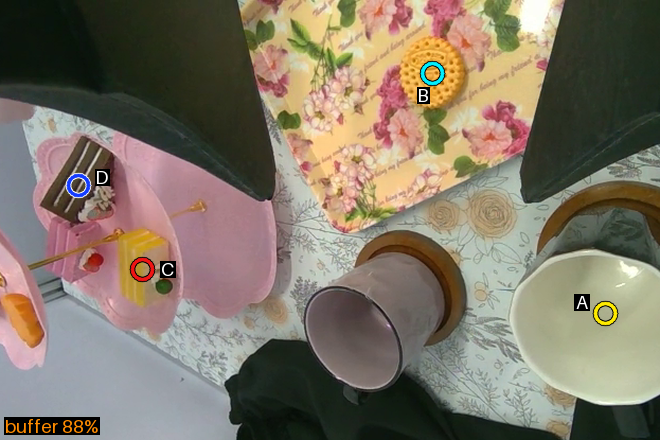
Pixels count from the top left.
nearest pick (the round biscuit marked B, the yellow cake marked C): The round biscuit
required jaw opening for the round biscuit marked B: 5 centimeters
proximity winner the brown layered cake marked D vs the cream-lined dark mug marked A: The cream-lined dark mug
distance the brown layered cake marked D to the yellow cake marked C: 9 centimeters
